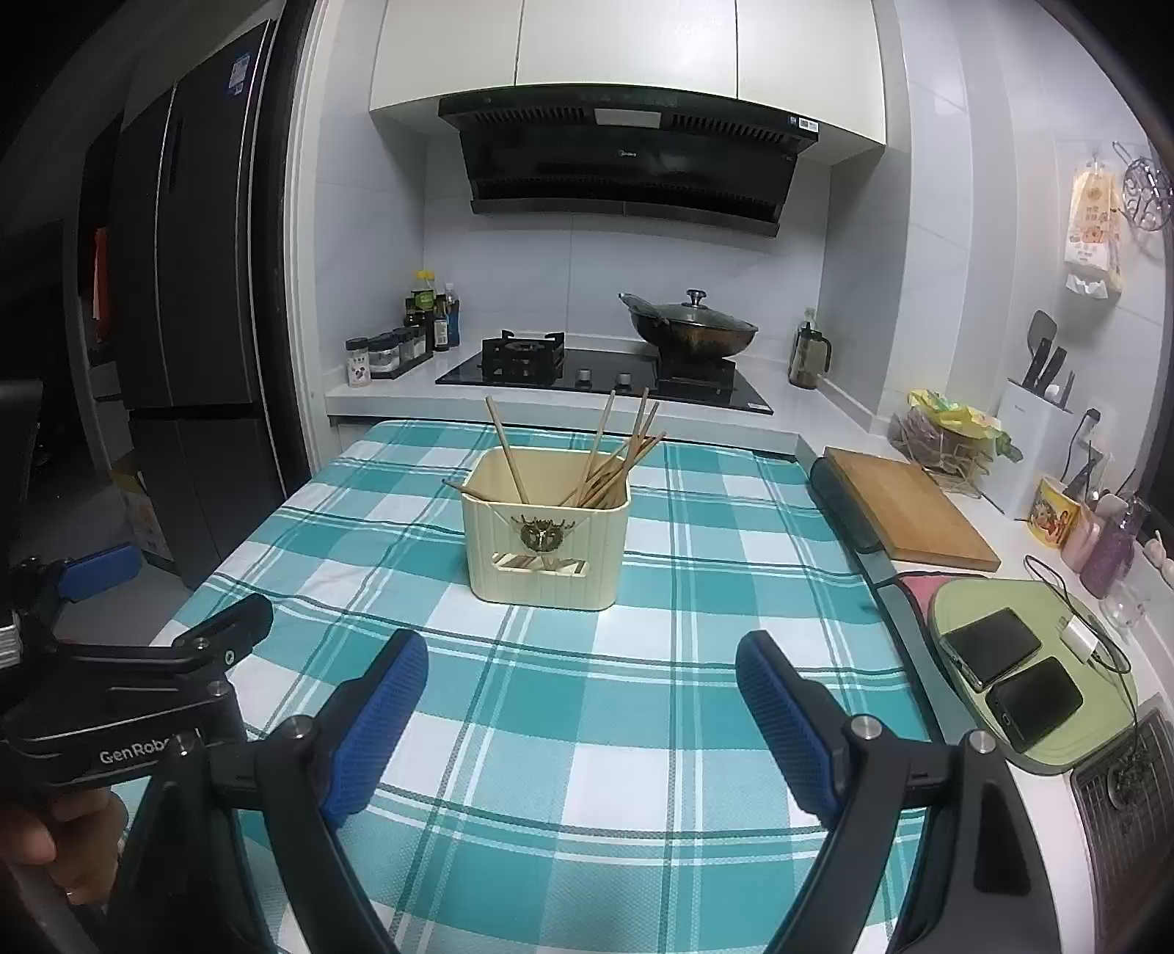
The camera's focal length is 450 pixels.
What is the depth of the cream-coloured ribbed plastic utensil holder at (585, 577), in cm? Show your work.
Real size ≈ 15.4 cm
Edges: (464, 521), (625, 534)
Apparent size = √((625 - 464)² + (534 - 521)²) = 162 px
Depth = focal length · real size / apparent size = 450 · 15.4 / 162 = 42.8 cm
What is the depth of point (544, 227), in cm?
117.8
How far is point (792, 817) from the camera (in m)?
0.264
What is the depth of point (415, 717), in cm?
33.9
